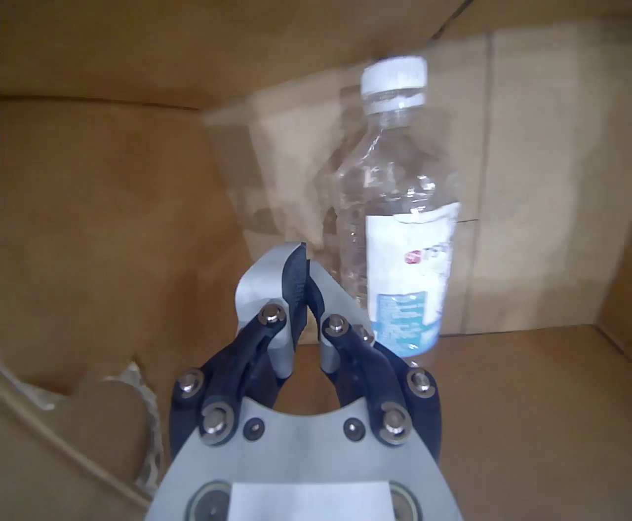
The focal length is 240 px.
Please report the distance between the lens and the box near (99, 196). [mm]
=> roughly 86 mm
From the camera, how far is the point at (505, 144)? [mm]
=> roughly 138 mm
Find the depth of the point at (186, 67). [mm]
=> roughly 86 mm
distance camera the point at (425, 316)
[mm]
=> roughly 136 mm
